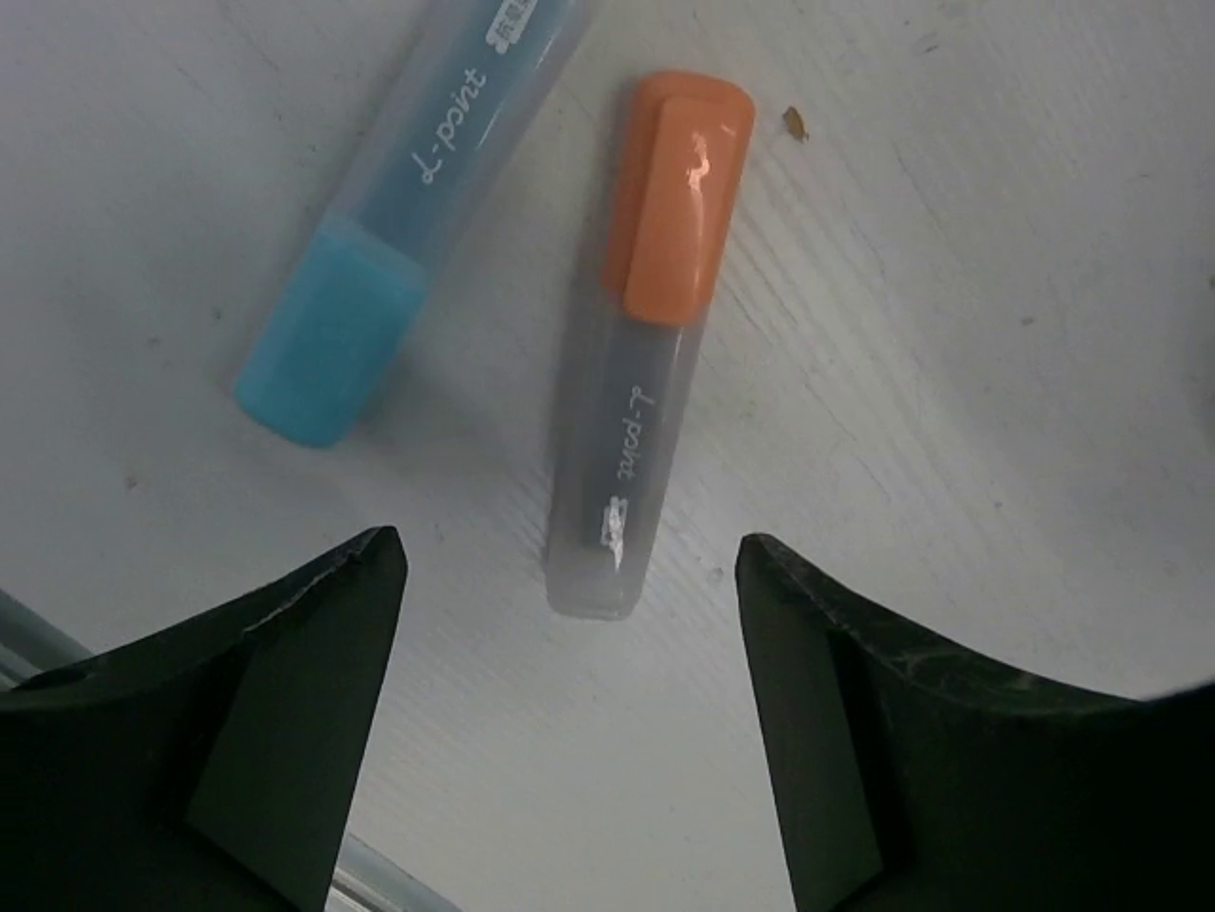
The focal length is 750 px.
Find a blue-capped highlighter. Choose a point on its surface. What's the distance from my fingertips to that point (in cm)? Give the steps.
Where the fingertips would meet: at (566, 547), depth ≈ 14.9 cm
Blue-capped highlighter: at (466, 95), depth ≈ 13.1 cm
Forward = object depth - fingertip depth = 13.1 - 14.9 = -1.8 cm
Right of the fingertips ≈ -1.7 cm
Down from the fingertips ≈ -8.2 cm
Total distance = √(forward² + right² + down²) = √((-1.8)² + (-1.7)² + (-8.2)²) = 8.6 cm
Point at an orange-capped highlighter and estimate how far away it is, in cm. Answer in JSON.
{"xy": [690, 122], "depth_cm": 13.4}
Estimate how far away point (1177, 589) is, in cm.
20.3
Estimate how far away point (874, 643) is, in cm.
8.7
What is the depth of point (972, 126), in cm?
15.3
